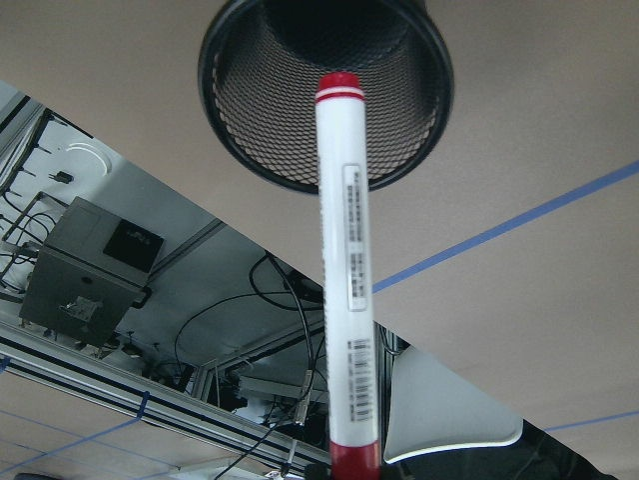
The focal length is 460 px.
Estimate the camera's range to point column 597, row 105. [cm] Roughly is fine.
Somewhere near 27 cm.
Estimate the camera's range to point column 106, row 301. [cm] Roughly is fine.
Somewhere near 145 cm.
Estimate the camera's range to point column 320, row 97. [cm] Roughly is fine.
Somewhere near 13 cm.
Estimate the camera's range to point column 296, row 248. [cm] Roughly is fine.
Somewhere near 39 cm.
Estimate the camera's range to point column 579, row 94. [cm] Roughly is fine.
Somewhere near 26 cm.
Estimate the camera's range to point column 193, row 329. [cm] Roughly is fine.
Somewhere near 204 cm.
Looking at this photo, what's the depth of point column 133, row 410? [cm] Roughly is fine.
I'd estimate 85 cm.
